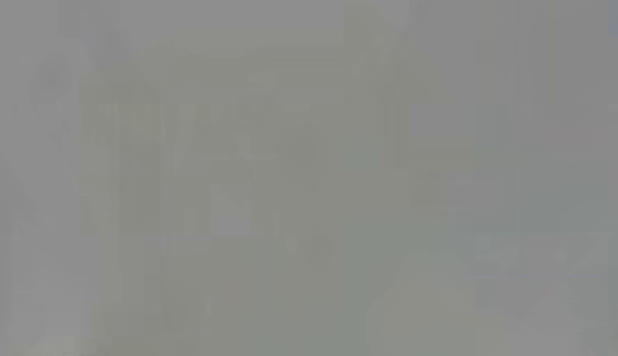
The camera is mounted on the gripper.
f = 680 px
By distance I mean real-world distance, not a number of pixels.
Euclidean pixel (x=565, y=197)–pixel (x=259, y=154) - 28.9 centimeters
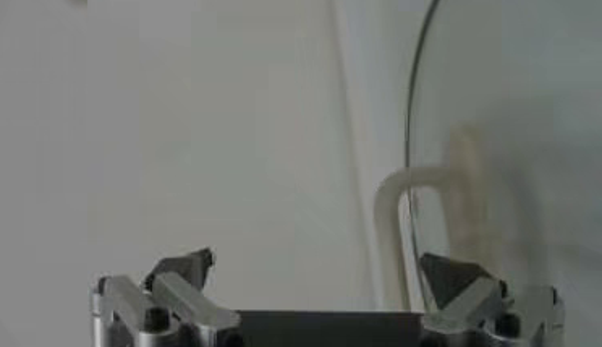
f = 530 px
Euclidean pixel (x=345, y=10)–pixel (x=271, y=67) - 9.5 centimeters
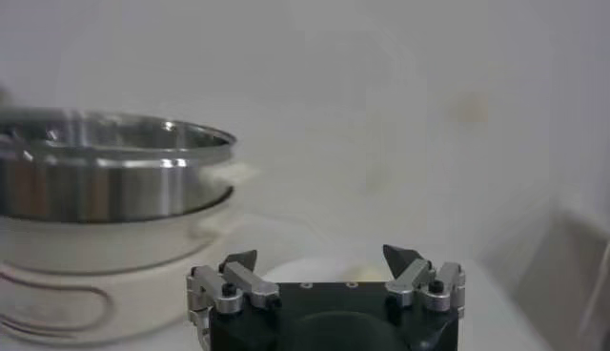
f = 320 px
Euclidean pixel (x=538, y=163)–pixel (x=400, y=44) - 36.0 centimeters
